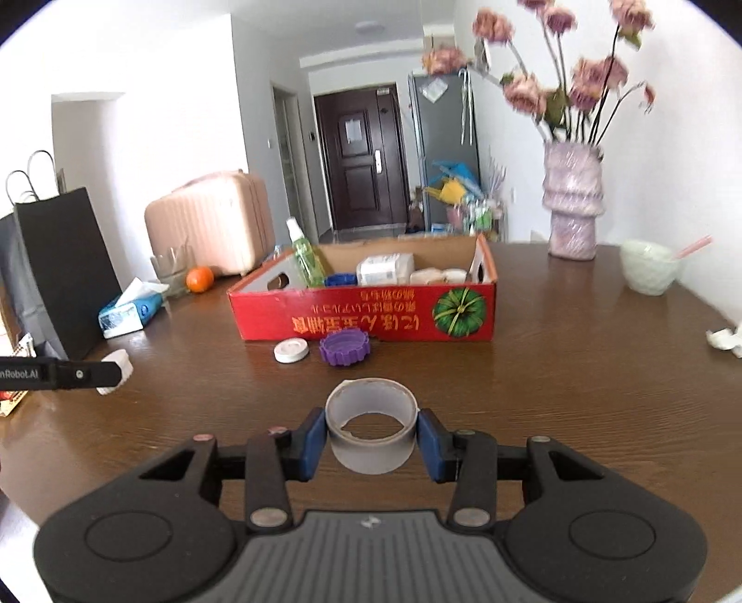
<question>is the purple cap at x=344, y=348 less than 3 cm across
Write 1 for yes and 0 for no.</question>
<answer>0</answer>
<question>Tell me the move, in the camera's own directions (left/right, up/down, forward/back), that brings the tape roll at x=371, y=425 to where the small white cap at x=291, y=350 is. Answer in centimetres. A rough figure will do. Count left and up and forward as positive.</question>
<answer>(9, 6, 12)</answer>
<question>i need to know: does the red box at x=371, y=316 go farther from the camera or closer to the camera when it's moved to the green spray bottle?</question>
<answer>farther</answer>
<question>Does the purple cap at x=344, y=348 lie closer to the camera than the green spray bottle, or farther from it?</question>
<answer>closer</answer>
